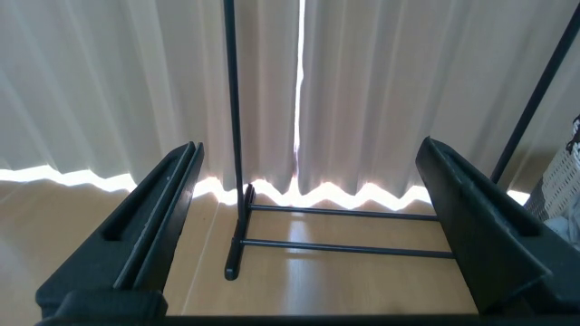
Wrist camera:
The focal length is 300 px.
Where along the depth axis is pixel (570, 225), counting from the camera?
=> 19.6in.
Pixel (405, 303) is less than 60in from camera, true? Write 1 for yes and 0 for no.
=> 1
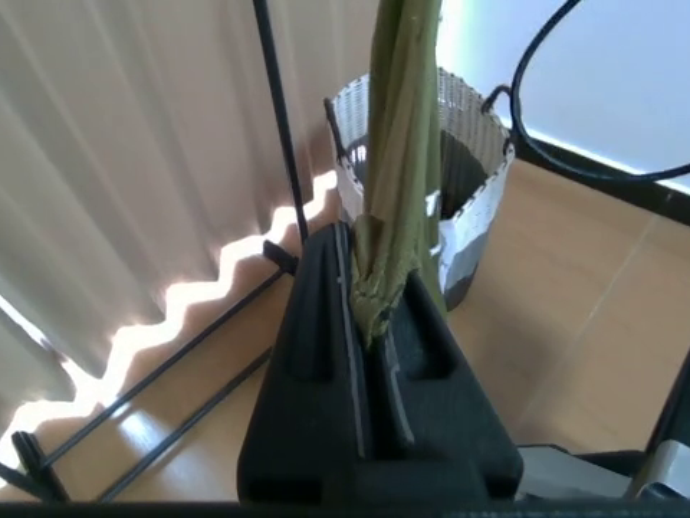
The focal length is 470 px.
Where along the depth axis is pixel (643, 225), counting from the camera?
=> 53.7in.
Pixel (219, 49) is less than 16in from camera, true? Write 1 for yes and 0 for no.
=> 0
